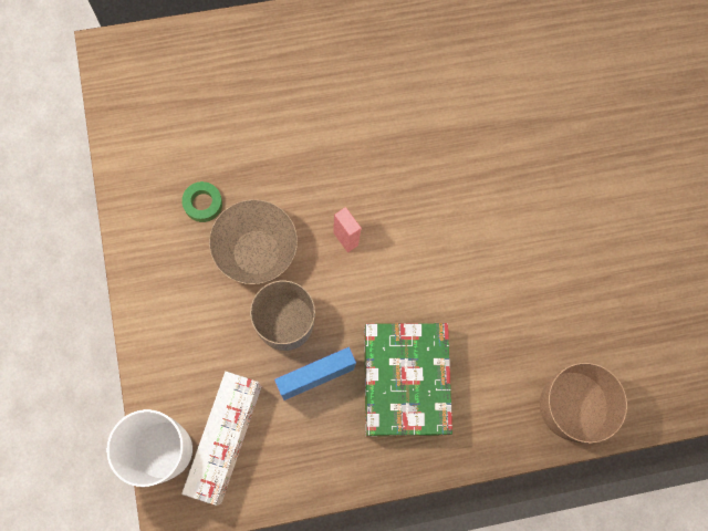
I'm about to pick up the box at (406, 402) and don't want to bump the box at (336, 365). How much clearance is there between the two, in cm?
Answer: 1.6 centimetres
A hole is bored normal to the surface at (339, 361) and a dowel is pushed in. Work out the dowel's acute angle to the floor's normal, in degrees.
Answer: 1°
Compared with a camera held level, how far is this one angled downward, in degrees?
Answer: 76°
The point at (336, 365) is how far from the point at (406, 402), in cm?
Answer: 11.5 centimetres
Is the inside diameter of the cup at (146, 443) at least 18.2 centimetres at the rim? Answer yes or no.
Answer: no
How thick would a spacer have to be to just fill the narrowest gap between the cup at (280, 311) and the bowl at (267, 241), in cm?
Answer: 0.8 centimetres
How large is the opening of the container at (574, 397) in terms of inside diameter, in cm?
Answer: 10.7 centimetres
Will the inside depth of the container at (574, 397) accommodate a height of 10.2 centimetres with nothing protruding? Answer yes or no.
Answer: no
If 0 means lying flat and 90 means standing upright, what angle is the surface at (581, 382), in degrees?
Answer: 1°
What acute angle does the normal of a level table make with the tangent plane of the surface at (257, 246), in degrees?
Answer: 90°
